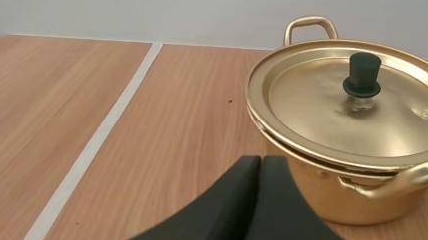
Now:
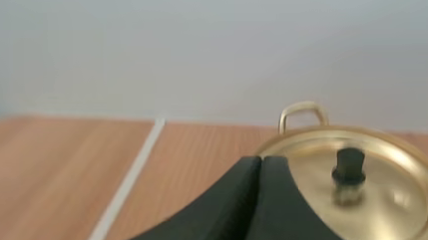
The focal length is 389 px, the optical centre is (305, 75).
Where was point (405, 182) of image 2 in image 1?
[424, 96]
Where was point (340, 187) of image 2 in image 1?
[352, 96]
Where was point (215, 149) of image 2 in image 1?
[217, 70]
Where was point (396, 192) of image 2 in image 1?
[414, 104]
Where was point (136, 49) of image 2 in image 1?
out of view
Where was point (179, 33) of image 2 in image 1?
out of view
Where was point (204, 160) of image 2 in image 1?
[204, 80]
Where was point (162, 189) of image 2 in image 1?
[159, 106]
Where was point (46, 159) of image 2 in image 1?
[36, 76]
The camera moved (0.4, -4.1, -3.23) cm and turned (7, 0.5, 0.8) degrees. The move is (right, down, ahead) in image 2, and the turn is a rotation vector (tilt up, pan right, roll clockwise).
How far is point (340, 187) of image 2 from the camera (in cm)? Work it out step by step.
Match in image 1: (352, 96)
Lens distortion: small
Corrected for the turn = (352, 96) rotated by (-7, -0.5, -0.8) degrees = (350, 144)
Parallax in y = 144 − 187 = -43 px
Pixels from centre = 144 − 75 = 69 px
Depth = (focal length × move down − pixels from centre × move ahead) ÷ parallax = (389 × (-4.1) − 69 × (-3.23)) ÷ (-43) = (-1594.9 − (-222.87)) ÷ (-43) = -1372.03 ÷ (-43) = 31.9 cm
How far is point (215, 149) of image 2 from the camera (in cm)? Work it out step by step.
Match in image 1: (217, 70)
Lens distortion: small
Corrected for the turn = (217, 70) rotated by (-7, -0.5, -0.8) degrees = (213, 119)
Parallax in y = 119 − 149 = -30 px
Pixels from centre = 119 − 75 = 44 px
Depth = (focal length × move down − pixels from centre × move ahead) ÷ parallax = (389 × (-4.1) − 44 × (-3.23)) ÷ (-30) = (-1594.9 − (-142.12)) ÷ (-30) = -1452.78 ÷ (-30) = 48.4 cm
